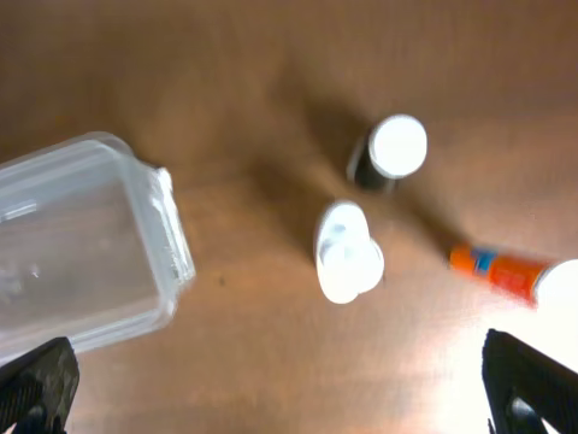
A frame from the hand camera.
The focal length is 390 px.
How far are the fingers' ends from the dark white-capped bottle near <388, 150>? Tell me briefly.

16.4 cm in a straight line.

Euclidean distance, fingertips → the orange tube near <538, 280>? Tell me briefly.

18.0 cm away.

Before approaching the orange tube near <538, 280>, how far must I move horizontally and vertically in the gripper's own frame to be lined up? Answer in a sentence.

Move 14.3 cm right and 4.4 cm down.

